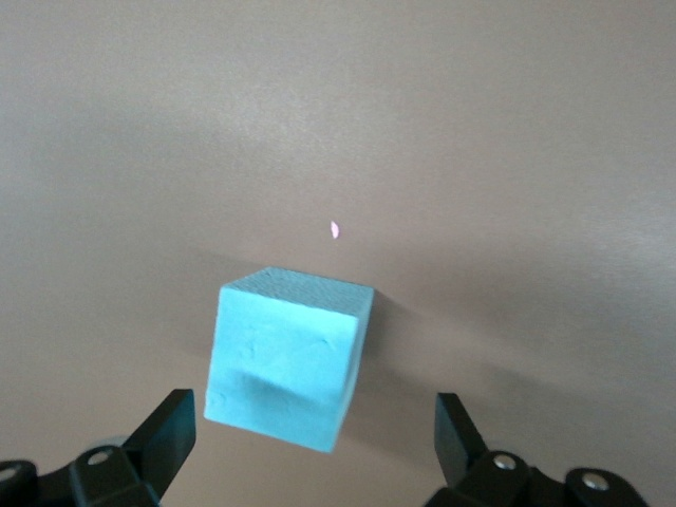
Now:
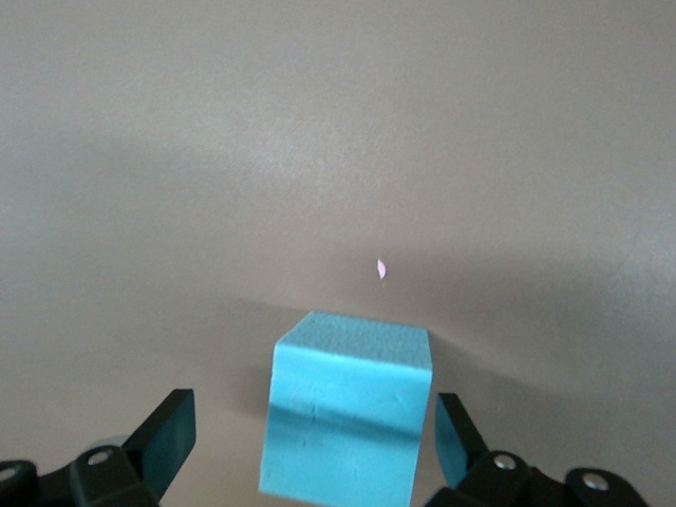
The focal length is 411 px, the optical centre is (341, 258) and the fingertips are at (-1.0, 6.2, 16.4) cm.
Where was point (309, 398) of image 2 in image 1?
[249, 337]
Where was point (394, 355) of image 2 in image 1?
[329, 303]
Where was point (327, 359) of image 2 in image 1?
[267, 303]
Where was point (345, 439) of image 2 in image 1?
[279, 376]
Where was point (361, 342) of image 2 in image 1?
[304, 292]
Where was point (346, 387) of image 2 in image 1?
[283, 328]
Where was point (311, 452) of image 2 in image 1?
[249, 386]
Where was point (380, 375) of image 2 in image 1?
[313, 319]
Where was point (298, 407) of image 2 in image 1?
[239, 344]
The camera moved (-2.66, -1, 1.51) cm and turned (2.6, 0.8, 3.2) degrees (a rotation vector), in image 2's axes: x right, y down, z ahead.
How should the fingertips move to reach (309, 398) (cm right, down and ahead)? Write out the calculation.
In image 1: (249, 337)
Lens distortion: small
Corrected for the turn = (249, 337) rotated by (-2.6, -0.8, -3.2) degrees = (247, 362)
Parallax in x = 247 − 309 = -62 px
Pixels from centre = 247 − 341 = -94 px
Depth = (focal length × move right − pixels from centre × move ahead) ÷ parallax = (411 × (-2.66) − (-94) × 1.51) ÷ (-62) = (-1093.26 − (-141.94)) ÷ (-62) = -951.32 ÷ (-62) = 15.3 cm
Right of the camera = (x − centre x) × depth ÷ focal length = (309 − 341) × 15.3 ÷ 411 = -1.2 cm
Down from the camera = (y − centre y) × depth ÷ focal length = (398 − 258) × 15.3 ÷ 411 = 5.2 cm
From the fingertips = (right, down, depth) − fingertips = (-1.2, 5.2, 15.3) − (-1.0, 6.2, 16.4) = (-0.2, -1.0, -1.1) cm
Would closing now pinch that exact spot? maybe
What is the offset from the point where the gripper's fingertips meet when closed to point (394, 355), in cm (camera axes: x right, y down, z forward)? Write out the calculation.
In image 1: (329, 303)
Lens distortion: small
Corrected for the turn = (329, 303) rotated by (-2.6, -0.8, -3.2) degrees = (326, 323)
Parallax in x = 326 − 394 = -68 px
Pixels from centre = 326 − 341 = -15 px
Depth = (focal length × move right − pixels from centre × move ahead) ÷ parallax = (411 × (-2.66) − (-15) × 1.51) ÷ (-68) = (-1093.26 − (-22.65)) ÷ (-68) = -1070.61 ÷ (-68) = 15.7 cm
Right of the camera = (x − centre x) × depth ÷ focal length = (394 − 341) × 15.7 ÷ 411 = 2.0 cm
Down from the camera = (y − centre y) × depth ÷ focal length = (355 − 258) × 15.7 ÷ 411 = 3.7 cm
From the fingertips = (right, down, depth) − fingertips = (2.0, 3.7, 15.7) − (-1.0, 6.2, 16.4) = (3.0, -2.5, -0.7) cm
Would closing now pinch that exact spot? no
